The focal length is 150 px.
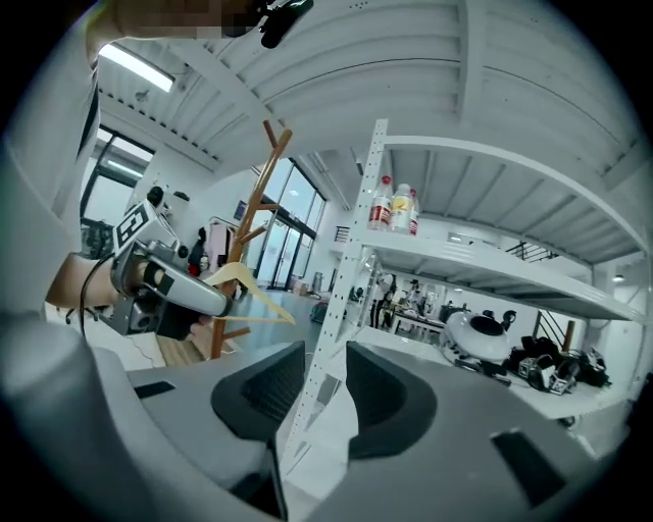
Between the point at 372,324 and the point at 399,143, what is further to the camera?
the point at 372,324

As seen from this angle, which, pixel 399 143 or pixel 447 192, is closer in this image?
pixel 399 143

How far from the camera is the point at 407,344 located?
0.70m

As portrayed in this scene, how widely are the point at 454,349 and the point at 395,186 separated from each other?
0.85 m

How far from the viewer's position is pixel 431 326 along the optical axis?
1670 mm

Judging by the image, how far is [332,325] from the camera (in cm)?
43.1

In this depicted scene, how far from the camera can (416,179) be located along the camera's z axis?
63.0cm

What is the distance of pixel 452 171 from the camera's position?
49.3cm

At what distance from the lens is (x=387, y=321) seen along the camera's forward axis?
112.39 inches

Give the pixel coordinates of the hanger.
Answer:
(251, 285)

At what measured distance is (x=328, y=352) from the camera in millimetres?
421

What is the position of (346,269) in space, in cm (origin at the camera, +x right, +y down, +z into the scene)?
(5.6, 2.2, 44.2)

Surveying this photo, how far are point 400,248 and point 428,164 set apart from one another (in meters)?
0.45

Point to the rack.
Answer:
(259, 194)

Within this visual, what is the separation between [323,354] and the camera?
0.42 m

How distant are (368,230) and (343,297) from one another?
0.21 meters

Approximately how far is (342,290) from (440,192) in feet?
2.37

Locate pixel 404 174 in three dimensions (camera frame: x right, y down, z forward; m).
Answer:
(0.366, -0.413, 0.626)
